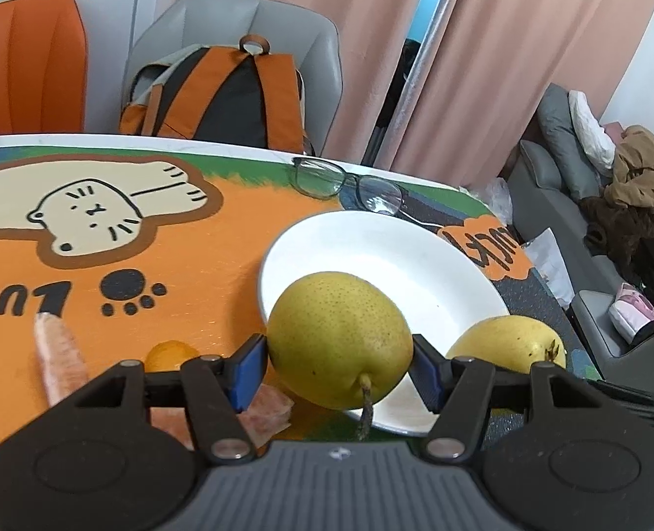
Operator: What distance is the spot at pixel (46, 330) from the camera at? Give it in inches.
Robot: 6.0 inches
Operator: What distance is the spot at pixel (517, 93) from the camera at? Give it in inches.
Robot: 61.3 inches
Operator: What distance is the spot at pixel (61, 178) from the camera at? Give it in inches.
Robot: 12.0 inches
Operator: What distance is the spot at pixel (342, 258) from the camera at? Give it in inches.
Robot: 12.3 inches
